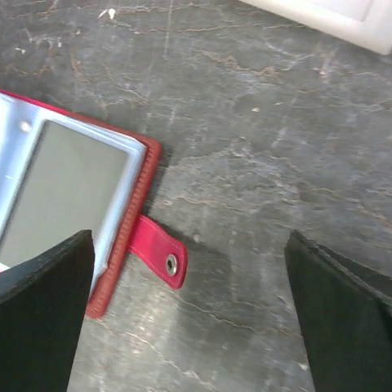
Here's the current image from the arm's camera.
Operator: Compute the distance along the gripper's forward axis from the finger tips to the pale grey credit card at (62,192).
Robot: Around 4.3 cm forward.
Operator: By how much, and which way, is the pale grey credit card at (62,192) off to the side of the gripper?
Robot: 7.0 cm to the left, approximately.
